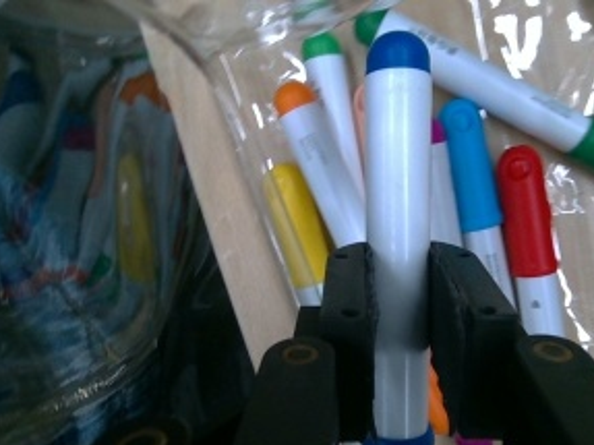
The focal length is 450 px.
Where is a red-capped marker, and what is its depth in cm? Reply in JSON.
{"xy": [528, 243], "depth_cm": 16.1}
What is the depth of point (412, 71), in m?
0.103
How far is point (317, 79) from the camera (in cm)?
16.6
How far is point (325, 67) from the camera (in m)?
0.164
